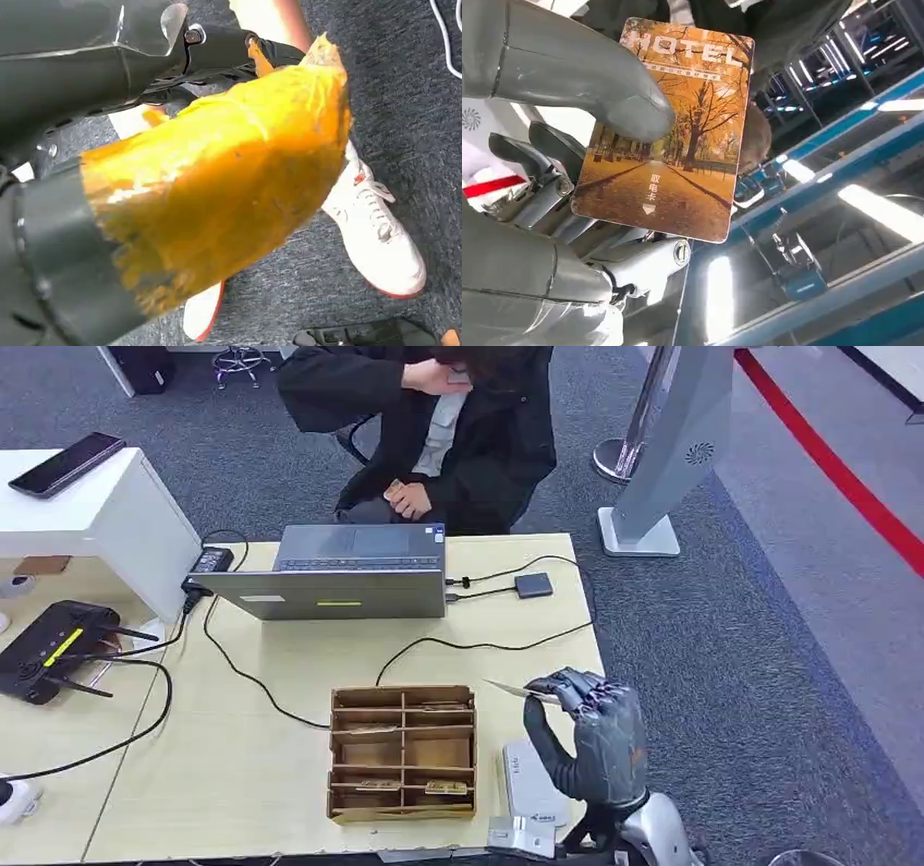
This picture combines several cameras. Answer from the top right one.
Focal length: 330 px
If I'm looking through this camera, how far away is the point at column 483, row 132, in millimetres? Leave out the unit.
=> 1227
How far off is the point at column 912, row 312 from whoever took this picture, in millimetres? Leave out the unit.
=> 1904
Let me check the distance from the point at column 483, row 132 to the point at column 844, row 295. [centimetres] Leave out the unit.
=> 226.3
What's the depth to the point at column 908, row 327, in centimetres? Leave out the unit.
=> 191.1
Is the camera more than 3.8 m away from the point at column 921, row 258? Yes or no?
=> No.
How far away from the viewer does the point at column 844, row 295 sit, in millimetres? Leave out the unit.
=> 2210
